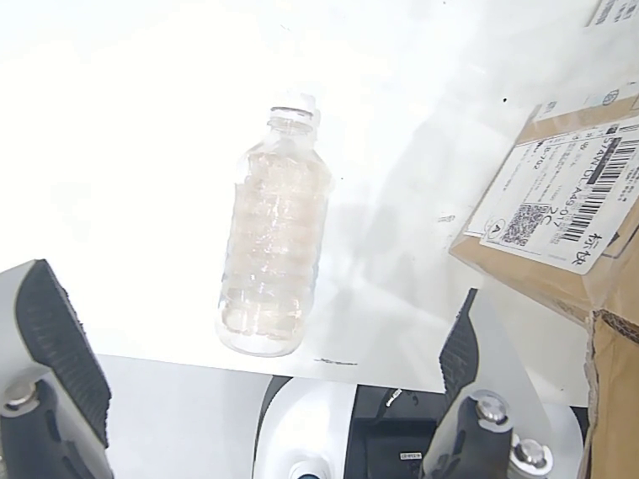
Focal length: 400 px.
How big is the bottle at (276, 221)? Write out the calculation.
True span ≈ 19.9 cm
Opposite edges: (255, 354), (298, 94)
Span in pixels = √((298 - 255)² + (354 - 94)²) = 264 px
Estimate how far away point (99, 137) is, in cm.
31.3
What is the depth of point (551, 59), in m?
0.28
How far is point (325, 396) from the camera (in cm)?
65.5
